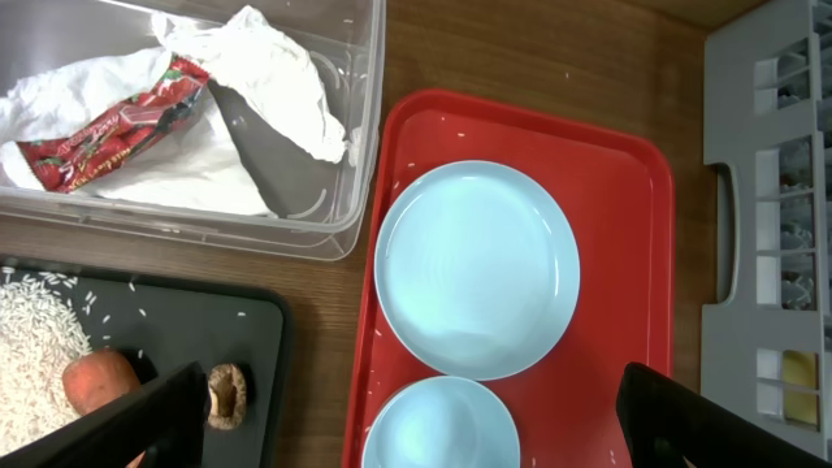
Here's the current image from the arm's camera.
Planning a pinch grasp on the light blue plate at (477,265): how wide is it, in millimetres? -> About 182 millimetres
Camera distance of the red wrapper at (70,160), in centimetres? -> About 27.6 centimetres
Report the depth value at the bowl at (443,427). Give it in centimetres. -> About 34.2 centimetres
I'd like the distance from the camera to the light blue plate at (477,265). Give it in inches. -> About 14.7 inches
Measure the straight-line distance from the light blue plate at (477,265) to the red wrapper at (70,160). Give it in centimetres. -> About 30.8 centimetres
